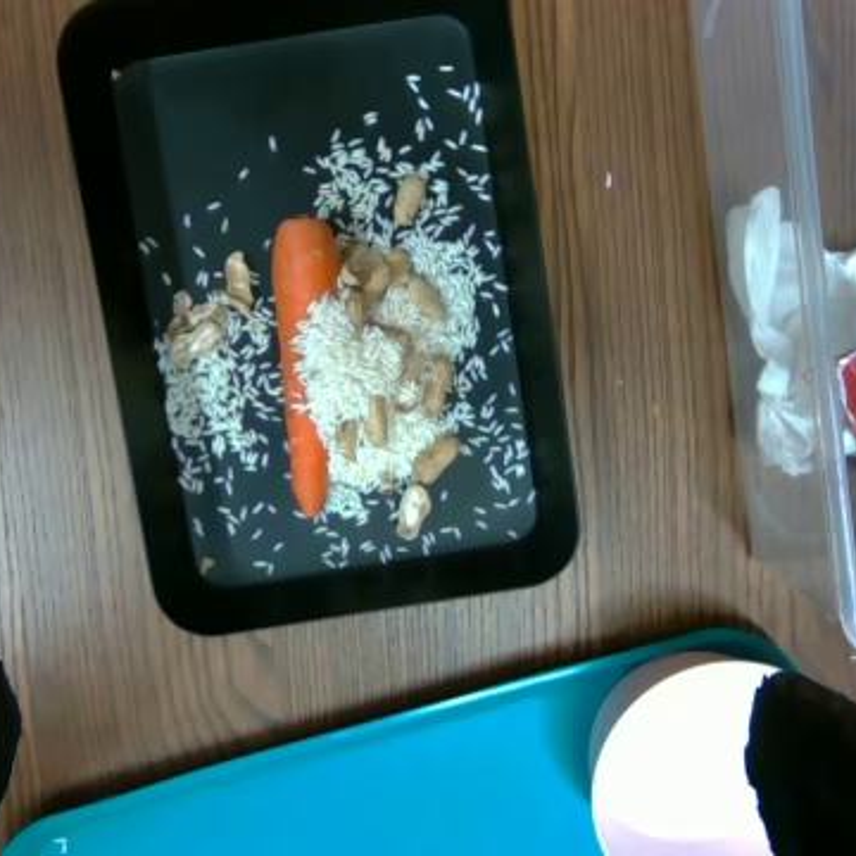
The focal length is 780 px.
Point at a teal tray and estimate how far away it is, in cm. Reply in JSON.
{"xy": [455, 776], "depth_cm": 38.5}
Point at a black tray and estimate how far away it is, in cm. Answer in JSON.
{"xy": [174, 120], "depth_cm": 35.2}
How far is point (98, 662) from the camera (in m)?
0.376
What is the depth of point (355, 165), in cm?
35.2
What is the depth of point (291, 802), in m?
0.384
